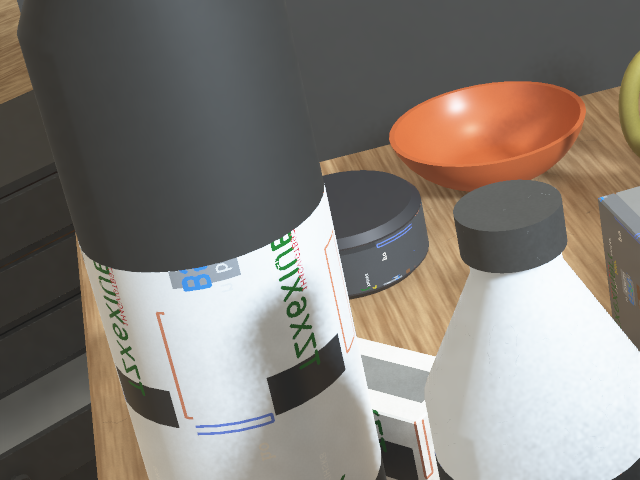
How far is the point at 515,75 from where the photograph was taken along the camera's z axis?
1.154 m

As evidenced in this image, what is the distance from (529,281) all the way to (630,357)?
42 mm

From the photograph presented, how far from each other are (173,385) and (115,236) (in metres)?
0.058

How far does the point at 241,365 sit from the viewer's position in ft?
1.730

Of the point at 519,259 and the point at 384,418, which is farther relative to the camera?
the point at 384,418

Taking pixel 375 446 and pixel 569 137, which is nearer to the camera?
pixel 375 446

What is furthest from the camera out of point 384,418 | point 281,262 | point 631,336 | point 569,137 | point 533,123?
point 533,123

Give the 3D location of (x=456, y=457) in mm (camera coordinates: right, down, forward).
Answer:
(39, 62, 446)

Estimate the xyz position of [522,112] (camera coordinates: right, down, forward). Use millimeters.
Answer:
(118, -74, 909)

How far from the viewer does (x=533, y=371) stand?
428mm

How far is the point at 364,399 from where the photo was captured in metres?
0.574

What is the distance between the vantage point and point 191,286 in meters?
0.512

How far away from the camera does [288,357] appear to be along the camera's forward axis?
0.533m

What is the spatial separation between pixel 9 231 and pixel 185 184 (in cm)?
167.6

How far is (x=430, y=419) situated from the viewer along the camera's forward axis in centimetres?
45.5

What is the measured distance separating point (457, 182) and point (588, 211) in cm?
7.1

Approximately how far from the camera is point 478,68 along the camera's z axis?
114.6 centimetres
